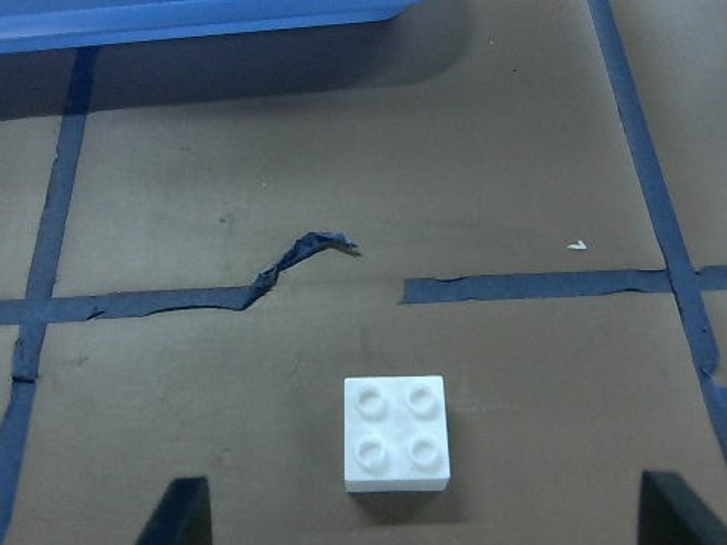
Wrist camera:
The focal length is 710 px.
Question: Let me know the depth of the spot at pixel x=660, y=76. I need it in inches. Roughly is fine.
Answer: The spot at pixel x=660, y=76 sits about 12 in away.

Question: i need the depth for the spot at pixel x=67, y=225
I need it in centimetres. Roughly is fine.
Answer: Around 28 cm.

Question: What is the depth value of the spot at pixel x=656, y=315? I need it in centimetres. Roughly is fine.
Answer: The depth is 26 cm.

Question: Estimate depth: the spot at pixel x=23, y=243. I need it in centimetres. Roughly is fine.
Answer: The depth is 27 cm.

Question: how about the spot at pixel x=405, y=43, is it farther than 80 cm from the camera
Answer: No.

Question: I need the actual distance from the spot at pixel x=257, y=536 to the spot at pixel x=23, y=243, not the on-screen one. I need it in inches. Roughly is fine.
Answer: Straight line: 6 in.

